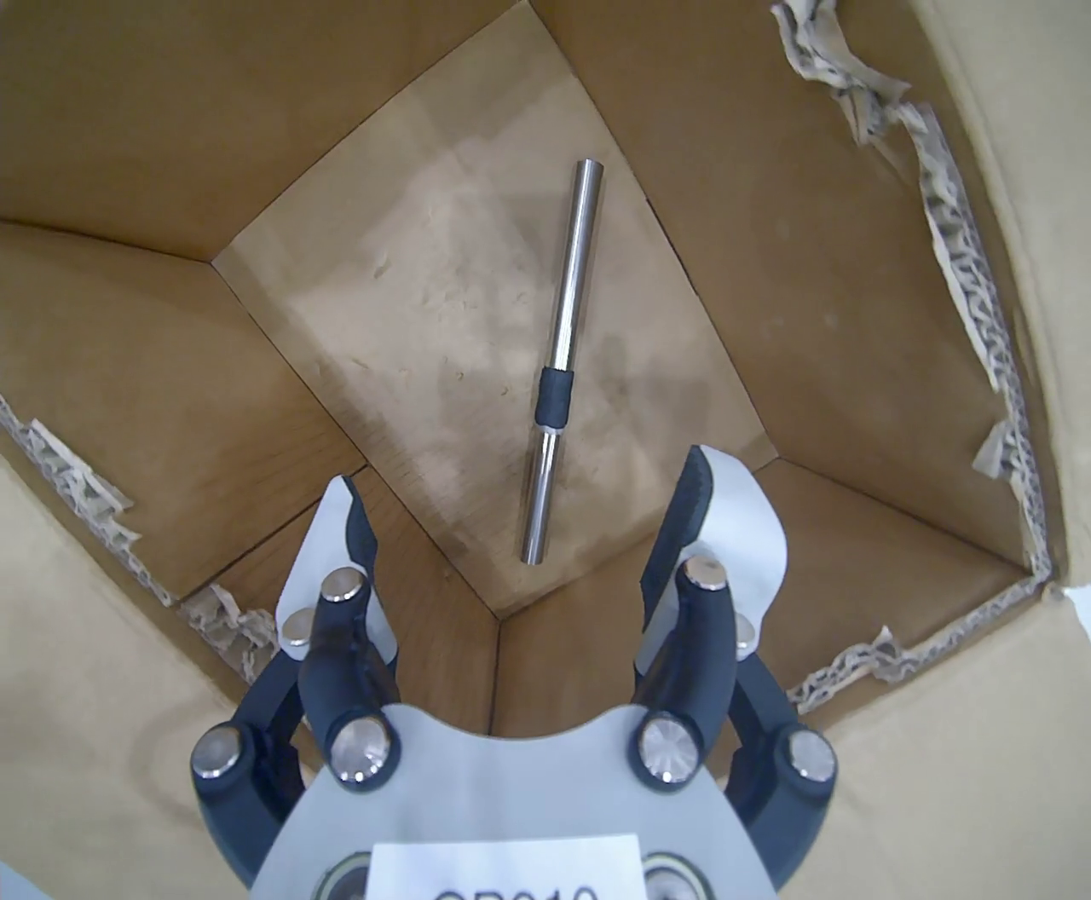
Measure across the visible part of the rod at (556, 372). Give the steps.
Actual size: about 23.4 cm
Opposite edges: (530, 564), (587, 159)
Size in pixels = sqrt((587 - 530)^2 + (564 - 159)^2) = 409 px
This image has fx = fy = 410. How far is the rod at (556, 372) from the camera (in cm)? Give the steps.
Depth = focal length * actual size / size in pixels = 410 * 23.4 / 409 = 23.5 cm
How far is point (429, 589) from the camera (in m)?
0.245
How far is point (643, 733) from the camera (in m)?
0.060
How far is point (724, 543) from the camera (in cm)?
8.4
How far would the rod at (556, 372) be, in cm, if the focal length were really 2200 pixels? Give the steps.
Depth = focal length * actual size / size in pixels = 2200 * 23.4 / 409 = 125.9 cm
